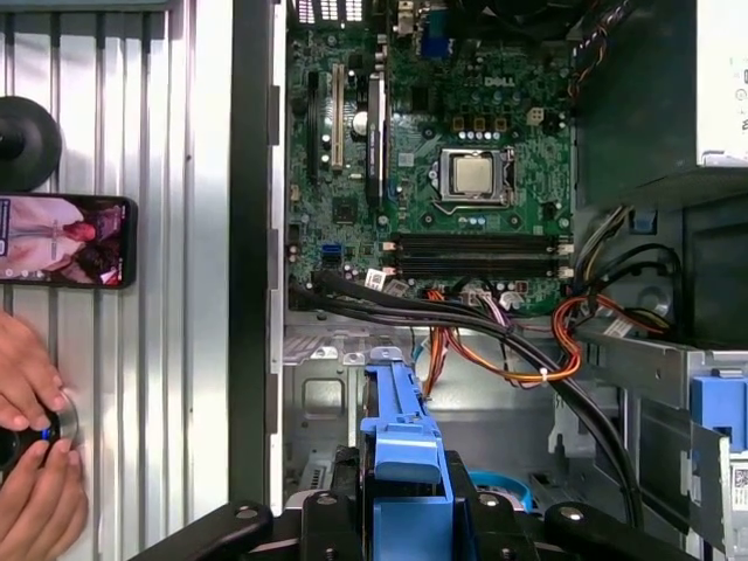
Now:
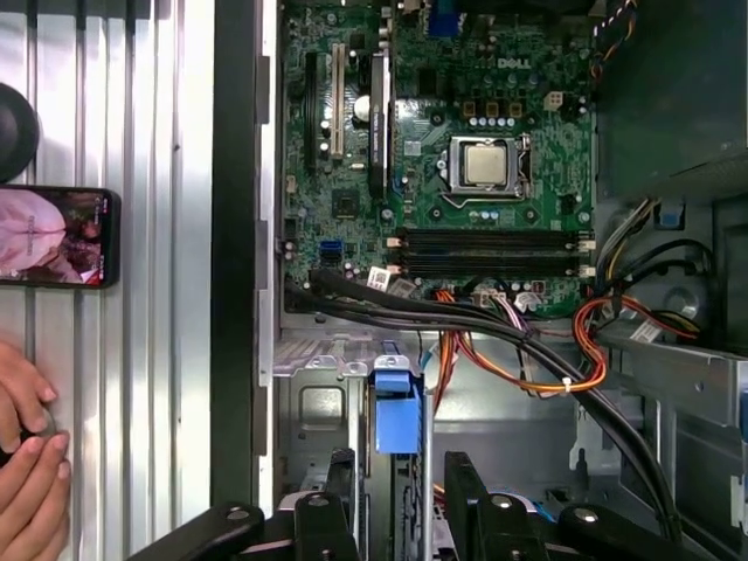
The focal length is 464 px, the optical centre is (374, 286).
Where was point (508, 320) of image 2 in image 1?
[493, 317]
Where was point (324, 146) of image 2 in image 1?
[325, 158]
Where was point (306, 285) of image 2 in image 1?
[309, 285]
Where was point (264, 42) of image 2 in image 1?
[275, 74]
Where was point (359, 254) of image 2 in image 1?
[357, 256]
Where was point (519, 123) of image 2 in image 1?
[504, 136]
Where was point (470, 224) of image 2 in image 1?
[459, 230]
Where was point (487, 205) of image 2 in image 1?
[475, 211]
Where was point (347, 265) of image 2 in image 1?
[346, 267]
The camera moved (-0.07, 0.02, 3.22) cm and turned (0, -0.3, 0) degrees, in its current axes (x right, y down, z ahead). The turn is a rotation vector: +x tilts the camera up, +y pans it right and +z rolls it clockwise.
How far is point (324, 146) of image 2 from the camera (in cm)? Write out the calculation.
Match in image 1: (325, 158)
Lens distortion: small
Without the rotation = (325, 158) rotated by (0, 0.3, 0) degrees = (327, 158)
Parallax in y = 158 - 146 = 12 px
Pixels from centre = 158 - 286 = -128 px
Depth = (focal length · move down - pixels from centre · move ahead) / parallax = (464 · 0.02 - (-128) · 3.22) / 12 = (9.28 - (-412.16)) / 12 = 421.44 / 12 = 35.1 cm
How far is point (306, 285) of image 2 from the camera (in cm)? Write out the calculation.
Match in image 1: (309, 285)
Lens distortion: small
Without the rotation = (309, 285) rotated by (0, 0.3, 0) degrees = (311, 285)
Parallax in x = 311 - 306 = 5 px, too small to triangulate
Depth by eye ≈ 34.7 cm
